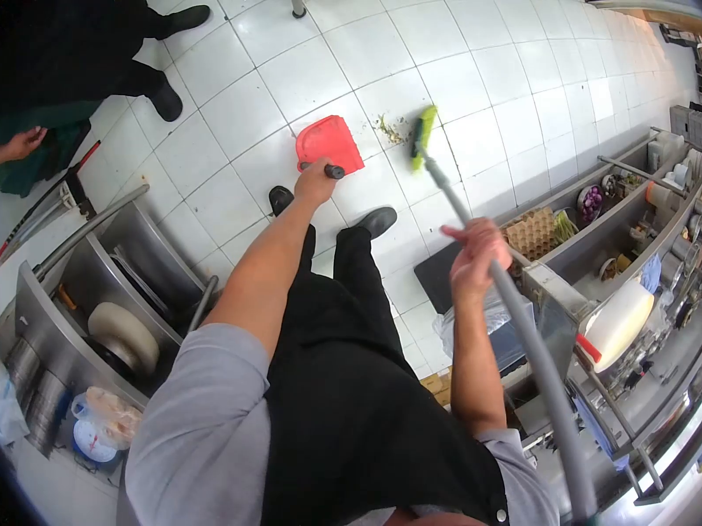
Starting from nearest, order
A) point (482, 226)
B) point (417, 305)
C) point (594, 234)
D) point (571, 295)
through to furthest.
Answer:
point (482, 226)
point (571, 295)
point (594, 234)
point (417, 305)

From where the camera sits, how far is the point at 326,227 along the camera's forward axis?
1.250 m

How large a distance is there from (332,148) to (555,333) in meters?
1.191

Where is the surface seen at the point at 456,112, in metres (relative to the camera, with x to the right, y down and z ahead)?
(0.476, -0.703, 1.047)

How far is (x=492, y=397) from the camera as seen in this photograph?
357 millimetres

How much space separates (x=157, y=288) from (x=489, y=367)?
1.389 meters

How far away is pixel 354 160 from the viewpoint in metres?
1.120

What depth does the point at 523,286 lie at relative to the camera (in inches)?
34.65

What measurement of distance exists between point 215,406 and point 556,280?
3.357ft

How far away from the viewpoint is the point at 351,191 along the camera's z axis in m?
1.218

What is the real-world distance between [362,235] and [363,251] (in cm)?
12.6

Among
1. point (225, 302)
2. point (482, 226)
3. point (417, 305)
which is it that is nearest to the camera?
point (225, 302)

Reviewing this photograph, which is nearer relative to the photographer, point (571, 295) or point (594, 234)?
point (571, 295)

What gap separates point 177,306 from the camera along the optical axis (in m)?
1.101

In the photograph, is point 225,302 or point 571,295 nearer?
point 225,302

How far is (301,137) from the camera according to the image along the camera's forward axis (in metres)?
0.983

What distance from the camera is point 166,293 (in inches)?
42.92

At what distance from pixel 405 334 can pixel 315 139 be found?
127.8 centimetres

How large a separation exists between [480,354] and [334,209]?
0.990 metres

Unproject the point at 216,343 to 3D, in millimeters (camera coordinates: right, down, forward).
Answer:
(-130, 76, 229)

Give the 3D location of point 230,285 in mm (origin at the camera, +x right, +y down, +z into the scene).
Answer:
(-158, 28, 327)

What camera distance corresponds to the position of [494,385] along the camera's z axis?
366mm
